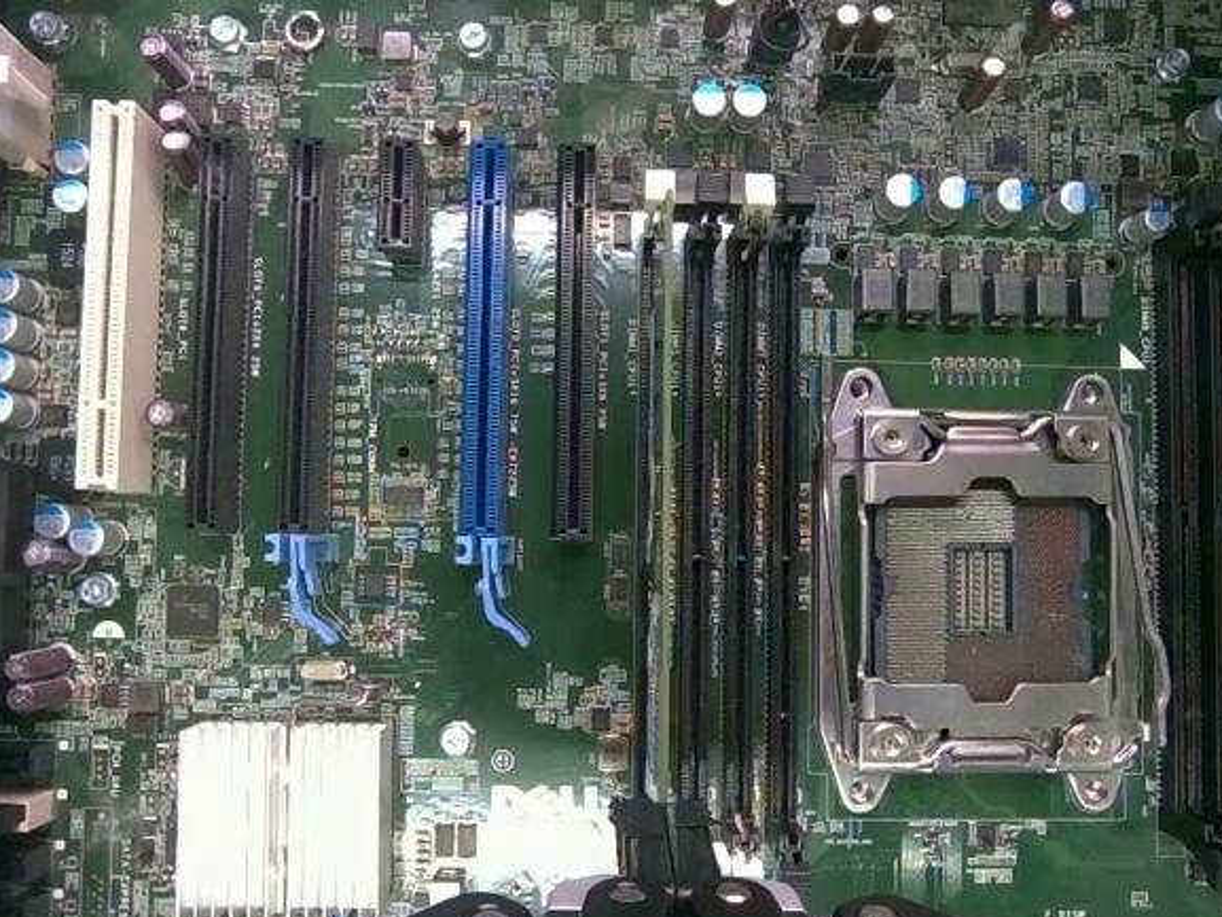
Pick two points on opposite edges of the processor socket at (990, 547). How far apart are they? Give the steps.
Actual size ≈ 8.3 cm
Endpoints: (989, 414), (992, 772)
Size in the image = √((992 - 989)² + (772 - 414)²) = 358 px
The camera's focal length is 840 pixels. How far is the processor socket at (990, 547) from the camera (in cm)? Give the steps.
Distance from the camera = focal length · actual size / size in the image = 840 · 8.3 / 358 = 19.5 cm
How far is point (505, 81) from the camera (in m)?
0.198
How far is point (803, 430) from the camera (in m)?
0.195
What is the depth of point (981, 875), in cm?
19.3
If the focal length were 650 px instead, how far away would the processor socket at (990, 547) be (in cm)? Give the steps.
Distance from the camera = focal length · actual size / size in the image = 650 · 8.3 / 358 = 15.1 cm
